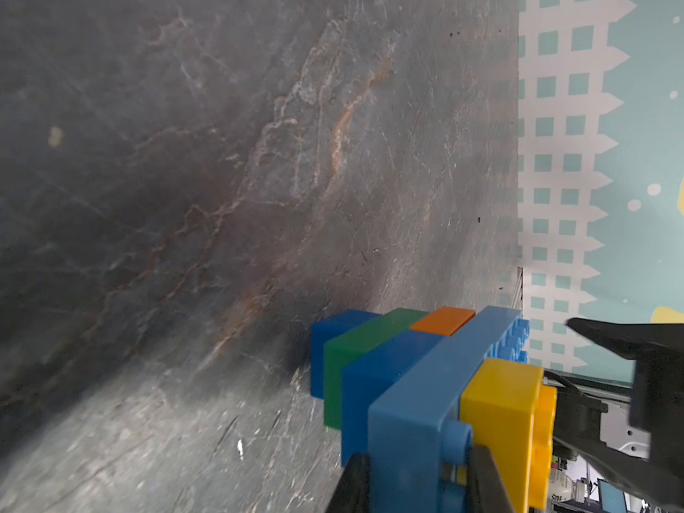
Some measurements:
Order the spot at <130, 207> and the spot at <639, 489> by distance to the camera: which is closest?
the spot at <130, 207>

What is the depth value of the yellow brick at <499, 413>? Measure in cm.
8.6 cm

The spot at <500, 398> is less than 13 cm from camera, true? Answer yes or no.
yes

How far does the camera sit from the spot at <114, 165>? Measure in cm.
10.0 cm

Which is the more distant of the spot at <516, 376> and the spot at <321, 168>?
the spot at <321, 168>

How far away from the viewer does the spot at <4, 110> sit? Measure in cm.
8.5 cm

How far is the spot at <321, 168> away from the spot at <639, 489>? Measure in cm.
26.9 cm

